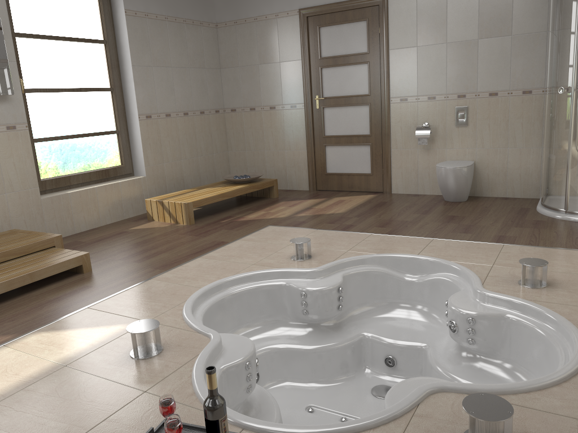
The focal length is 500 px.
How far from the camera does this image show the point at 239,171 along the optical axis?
6741mm

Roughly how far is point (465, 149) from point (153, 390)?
423 centimetres

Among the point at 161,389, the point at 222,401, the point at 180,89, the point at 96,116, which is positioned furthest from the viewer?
the point at 180,89

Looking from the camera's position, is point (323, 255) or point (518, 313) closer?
point (518, 313)

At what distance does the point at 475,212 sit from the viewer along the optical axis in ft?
15.0

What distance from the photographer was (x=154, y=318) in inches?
107

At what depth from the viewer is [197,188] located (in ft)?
18.5

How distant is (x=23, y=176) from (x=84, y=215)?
712 millimetres

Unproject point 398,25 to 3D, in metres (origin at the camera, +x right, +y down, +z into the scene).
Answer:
(1.16, -2.01, 5.27)

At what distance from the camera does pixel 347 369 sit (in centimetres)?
317

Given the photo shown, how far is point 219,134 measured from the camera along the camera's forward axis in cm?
658

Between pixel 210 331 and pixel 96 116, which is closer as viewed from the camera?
pixel 210 331

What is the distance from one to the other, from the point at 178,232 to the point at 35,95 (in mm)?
1806

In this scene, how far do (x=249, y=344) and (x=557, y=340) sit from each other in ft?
4.71

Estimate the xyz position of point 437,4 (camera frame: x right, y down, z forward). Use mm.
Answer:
(1490, -2131, 5032)

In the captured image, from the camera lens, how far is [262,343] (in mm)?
3189

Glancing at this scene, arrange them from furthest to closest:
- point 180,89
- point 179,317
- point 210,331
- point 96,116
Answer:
1. point 180,89
2. point 96,116
3. point 179,317
4. point 210,331

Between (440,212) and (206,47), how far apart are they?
3584 millimetres

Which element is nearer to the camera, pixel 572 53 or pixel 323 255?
pixel 323 255

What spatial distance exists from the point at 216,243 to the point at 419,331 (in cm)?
178

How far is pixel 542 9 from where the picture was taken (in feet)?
15.1

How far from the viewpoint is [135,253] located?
13.0 ft

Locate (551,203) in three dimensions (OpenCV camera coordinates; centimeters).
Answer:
(225, -11, 429)
